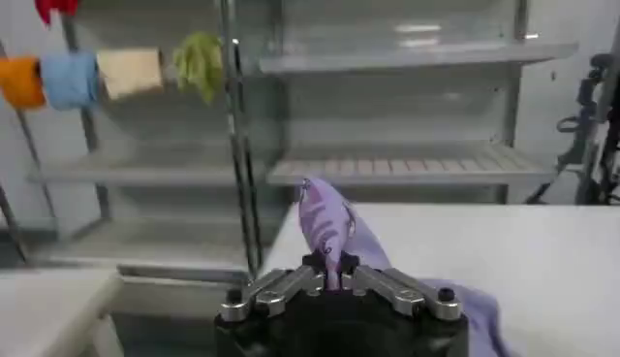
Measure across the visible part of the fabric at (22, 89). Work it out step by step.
True size ~ 17.4 cm
Endpoints: (21, 57), (23, 109)
Apparent size = sqrt((23 - 21)**2 + (109 - 57)**2) = 52 px
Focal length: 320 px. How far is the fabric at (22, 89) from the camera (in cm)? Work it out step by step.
Distance = focal length * true size / apparent size = 320 * 17.4 / 52 = 107.1 cm
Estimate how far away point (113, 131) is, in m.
1.539
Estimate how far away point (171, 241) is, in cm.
143.0
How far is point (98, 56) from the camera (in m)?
1.071
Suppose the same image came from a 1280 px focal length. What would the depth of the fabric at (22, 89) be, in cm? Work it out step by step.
Distance = focal length * true size / apparent size = 1280 * 17.4 / 52 = 428.3 cm
